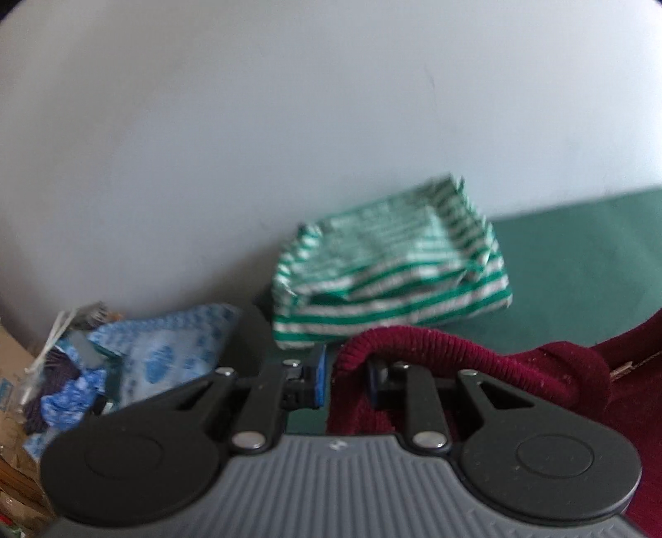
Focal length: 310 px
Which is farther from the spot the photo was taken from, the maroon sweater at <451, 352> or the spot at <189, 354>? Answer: The spot at <189, 354>, I'd say.
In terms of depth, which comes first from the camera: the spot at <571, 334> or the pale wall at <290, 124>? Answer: The spot at <571, 334>.
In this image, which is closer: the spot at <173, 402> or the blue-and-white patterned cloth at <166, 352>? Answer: The spot at <173, 402>, it seems.
